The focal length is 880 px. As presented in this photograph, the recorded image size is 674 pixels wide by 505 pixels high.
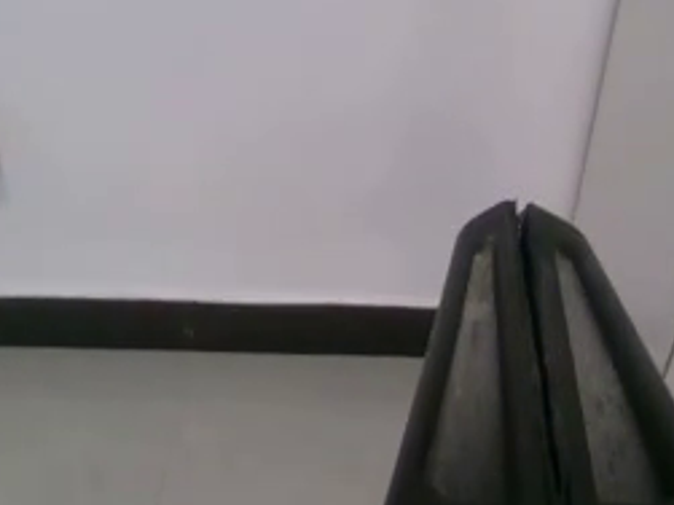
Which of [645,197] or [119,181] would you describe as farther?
[119,181]

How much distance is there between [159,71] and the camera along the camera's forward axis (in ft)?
2.674

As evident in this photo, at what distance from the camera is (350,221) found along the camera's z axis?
0.909 m

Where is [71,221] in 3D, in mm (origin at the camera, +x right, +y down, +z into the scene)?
(-266, -31, 920)

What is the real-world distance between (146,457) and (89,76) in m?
0.387

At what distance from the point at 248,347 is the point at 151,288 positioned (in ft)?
0.410

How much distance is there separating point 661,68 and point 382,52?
0.263 metres

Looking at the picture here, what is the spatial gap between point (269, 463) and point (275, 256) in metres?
0.217

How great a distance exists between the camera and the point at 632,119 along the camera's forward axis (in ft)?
2.270

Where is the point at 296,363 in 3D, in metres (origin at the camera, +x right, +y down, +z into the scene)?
(-0.046, 0.127, 1.010)

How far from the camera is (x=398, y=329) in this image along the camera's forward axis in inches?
38.82

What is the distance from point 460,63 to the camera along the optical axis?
2.606ft

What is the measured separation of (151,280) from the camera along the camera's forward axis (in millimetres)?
968

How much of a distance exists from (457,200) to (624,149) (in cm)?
21.1

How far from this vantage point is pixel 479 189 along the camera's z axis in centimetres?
87.8

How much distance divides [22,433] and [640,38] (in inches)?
28.52

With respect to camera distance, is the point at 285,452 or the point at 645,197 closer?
the point at 645,197

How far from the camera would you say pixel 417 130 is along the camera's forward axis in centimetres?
83.9

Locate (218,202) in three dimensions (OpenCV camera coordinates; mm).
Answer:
(-118, -49, 900)

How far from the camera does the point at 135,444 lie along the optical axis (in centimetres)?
93.9
